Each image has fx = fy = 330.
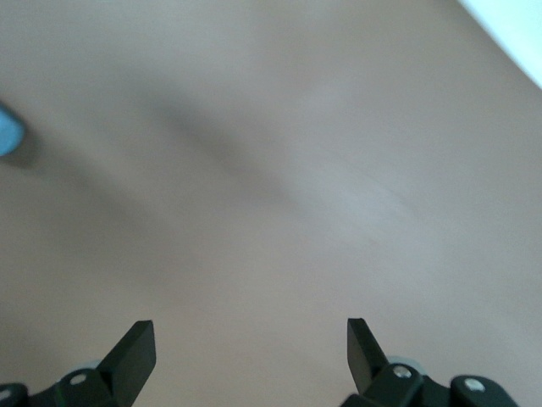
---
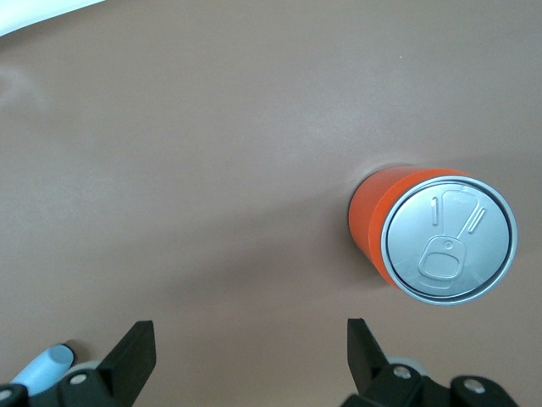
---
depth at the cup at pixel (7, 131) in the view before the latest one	40.9 cm
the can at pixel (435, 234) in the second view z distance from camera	40.9 cm
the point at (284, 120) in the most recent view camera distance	59.8 cm
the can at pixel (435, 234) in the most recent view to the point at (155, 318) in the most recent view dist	55.0 cm
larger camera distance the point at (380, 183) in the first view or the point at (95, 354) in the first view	the point at (95, 354) in the first view
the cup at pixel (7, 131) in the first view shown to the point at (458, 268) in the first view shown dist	61.2 cm
